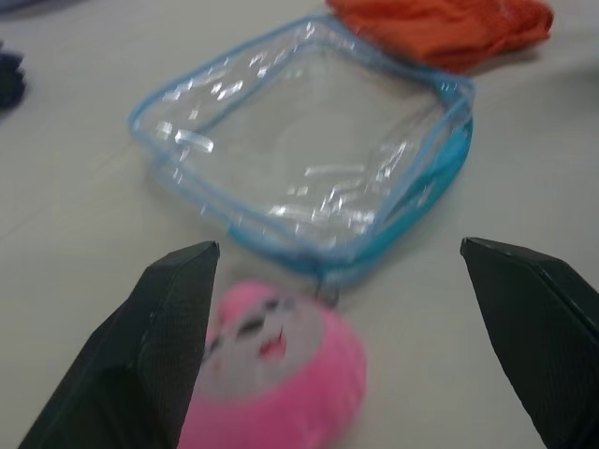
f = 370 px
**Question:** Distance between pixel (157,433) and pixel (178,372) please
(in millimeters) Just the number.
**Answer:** 10

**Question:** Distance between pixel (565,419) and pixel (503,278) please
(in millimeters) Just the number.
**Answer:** 29

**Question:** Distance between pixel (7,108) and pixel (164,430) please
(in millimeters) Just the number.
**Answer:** 423

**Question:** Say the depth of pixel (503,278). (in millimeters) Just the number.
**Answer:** 81

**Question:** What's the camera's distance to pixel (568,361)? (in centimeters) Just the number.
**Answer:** 6.3

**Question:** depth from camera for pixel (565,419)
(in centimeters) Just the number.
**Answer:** 6.3

